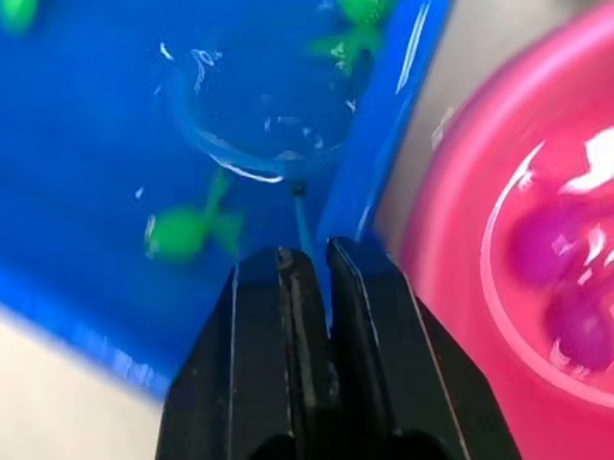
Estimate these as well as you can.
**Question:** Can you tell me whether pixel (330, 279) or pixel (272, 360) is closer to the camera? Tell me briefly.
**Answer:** pixel (272, 360)

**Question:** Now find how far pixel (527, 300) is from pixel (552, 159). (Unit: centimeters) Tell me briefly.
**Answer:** roughly 4.1 centimeters

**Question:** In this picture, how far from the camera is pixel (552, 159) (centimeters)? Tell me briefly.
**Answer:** The depth is 15.6 centimeters.

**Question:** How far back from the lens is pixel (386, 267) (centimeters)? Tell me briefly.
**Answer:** About 7.8 centimeters from the camera.

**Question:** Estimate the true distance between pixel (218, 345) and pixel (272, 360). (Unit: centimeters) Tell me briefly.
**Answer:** Estimated: 0.8 centimeters.

